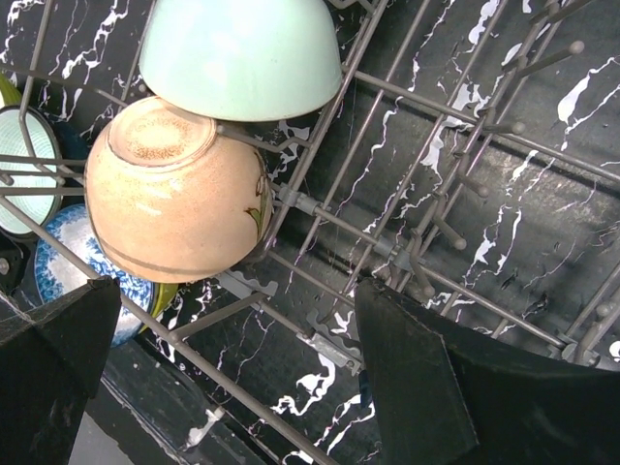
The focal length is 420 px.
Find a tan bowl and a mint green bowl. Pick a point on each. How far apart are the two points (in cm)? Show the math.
Tan bowl: pixel (177, 184), depth ≈ 20.9 cm
Mint green bowl: pixel (239, 60), depth ≈ 20.4 cm
Gap in the image plane ≈ 6.8 cm
Depth gap = 20.9 − 20.4 = 0.5 cm
Total distance = √(gap in the image plane² + depth gap²) = √(6.8² + 0.5²) = 6.8 cm
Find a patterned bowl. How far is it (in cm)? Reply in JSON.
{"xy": [60, 276], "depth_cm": 35.5}
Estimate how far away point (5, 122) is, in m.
0.373
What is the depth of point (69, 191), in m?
0.336
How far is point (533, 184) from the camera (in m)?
0.258
